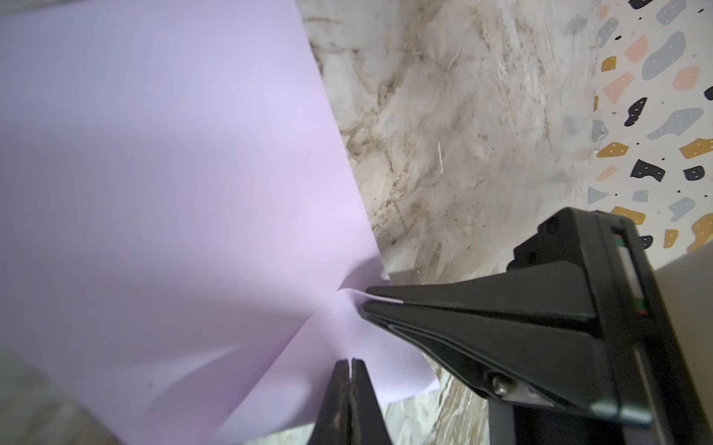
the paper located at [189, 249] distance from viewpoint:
7.3 cm
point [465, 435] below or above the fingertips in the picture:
below
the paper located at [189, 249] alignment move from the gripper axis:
4.6 cm to the left, 5.1 cm up
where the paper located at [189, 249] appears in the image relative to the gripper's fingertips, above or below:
above
